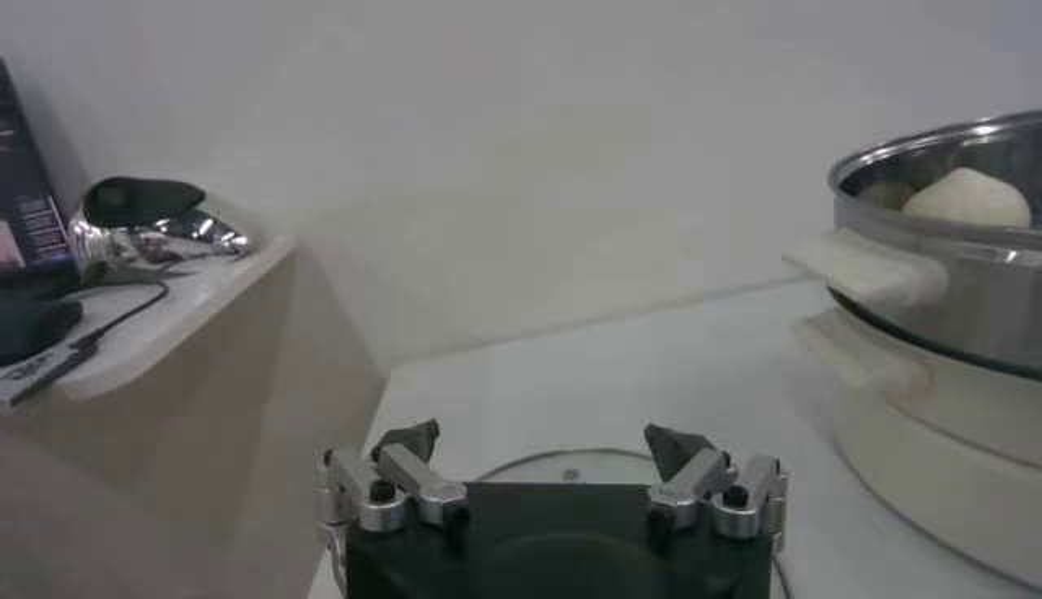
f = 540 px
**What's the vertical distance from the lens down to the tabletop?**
Approximately 0.34 metres.

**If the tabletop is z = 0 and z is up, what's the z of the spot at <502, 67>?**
Approximately 0.33 metres.

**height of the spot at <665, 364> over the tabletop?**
Approximately 0.00 metres.

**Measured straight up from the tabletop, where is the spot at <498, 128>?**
Approximately 0.27 metres.

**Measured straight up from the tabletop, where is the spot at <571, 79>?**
Approximately 0.30 metres.

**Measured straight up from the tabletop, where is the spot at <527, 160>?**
Approximately 0.22 metres.

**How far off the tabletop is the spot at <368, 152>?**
Approximately 0.27 metres.

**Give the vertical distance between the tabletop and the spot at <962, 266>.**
Approximately 0.20 metres.

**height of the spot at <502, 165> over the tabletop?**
Approximately 0.22 metres.

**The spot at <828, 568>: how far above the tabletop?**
Approximately 0.00 metres.

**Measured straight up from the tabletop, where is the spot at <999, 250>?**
Approximately 0.21 metres.

